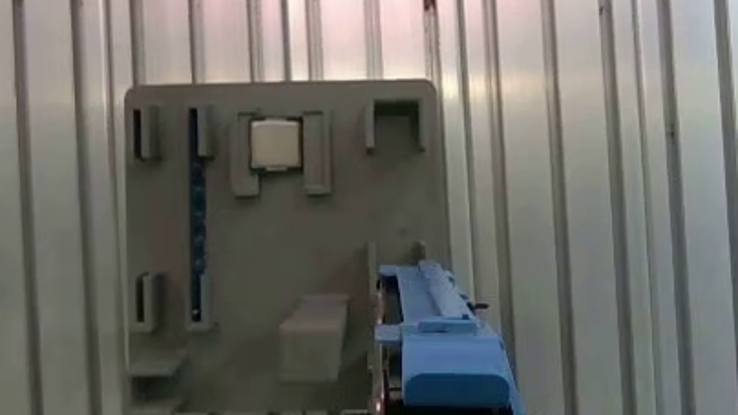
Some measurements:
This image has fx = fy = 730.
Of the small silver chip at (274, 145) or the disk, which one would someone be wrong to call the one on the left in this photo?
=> The disk.
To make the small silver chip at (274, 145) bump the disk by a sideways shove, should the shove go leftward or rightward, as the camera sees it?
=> Rightward.
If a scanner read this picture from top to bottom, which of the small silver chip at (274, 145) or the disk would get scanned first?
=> The small silver chip.
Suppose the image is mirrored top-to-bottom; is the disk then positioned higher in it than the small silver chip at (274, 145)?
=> Yes.
